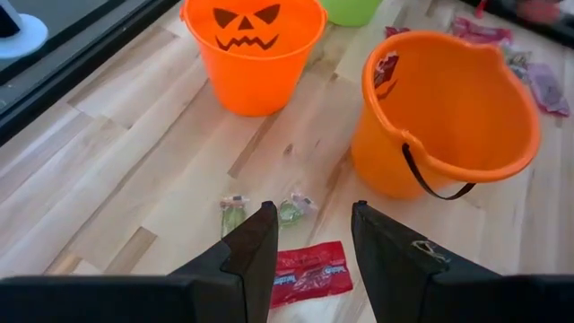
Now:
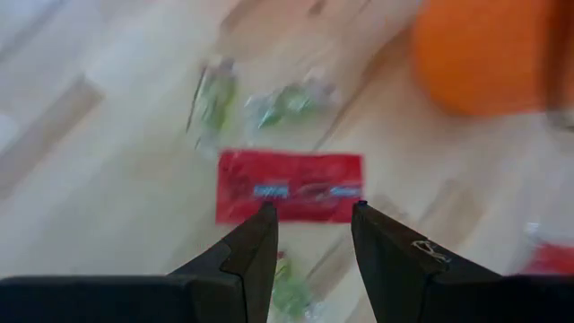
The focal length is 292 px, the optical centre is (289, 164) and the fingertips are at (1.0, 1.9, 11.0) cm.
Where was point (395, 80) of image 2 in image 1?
[349, 185]
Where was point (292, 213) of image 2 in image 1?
[301, 293]
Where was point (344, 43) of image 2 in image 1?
[309, 169]
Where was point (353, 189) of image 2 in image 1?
[340, 266]
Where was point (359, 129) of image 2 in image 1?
[333, 225]
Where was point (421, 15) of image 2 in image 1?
[356, 134]
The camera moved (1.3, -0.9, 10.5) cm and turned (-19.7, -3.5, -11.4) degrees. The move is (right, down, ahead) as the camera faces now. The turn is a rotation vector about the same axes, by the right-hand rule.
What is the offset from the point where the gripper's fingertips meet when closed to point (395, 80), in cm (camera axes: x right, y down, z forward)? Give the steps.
Same point in image 1: (349, 185)
Lens distortion: small, but the shift is too small to rely on once the turn is undone
Depth ≈ 23.8 cm
Right of the camera = (x - centre x) * depth / focal length = (395 - 289) * 23.8 / 292 = 8.6 cm
Down from the camera = (y - centre y) * depth / focal length = (80 - 164) * 23.8 / 292 = -6.8 cm
Offset = (right, down, depth) - fingertips = (8.6, -6.8, 23.8) - (1.0, 1.9, 11.0) = (7.6, -8.7, 12.8) cm
Is that point where the fingertips would close? no
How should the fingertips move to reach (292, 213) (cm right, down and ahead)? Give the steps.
Same point in image 1: (301, 293)
Lens distortion: small, but the shift is too small to rely on once the turn is undone
Depth ≈ 21.9 cm
Right of the camera = (x - centre x) * depth / focal length = (292 - 289) * 21.9 / 292 = 0.2 cm
Down from the camera = (y - centre y) * depth / focal length = (213 - 164) * 21.9 / 292 = 3.7 cm
Offset = (right, down, depth) - fingertips = (0.2, 3.7, 21.9) - (1.0, 1.9, 11.0) = (-0.8, 1.8, 10.9) cm
Is that point where the fingertips would close? no
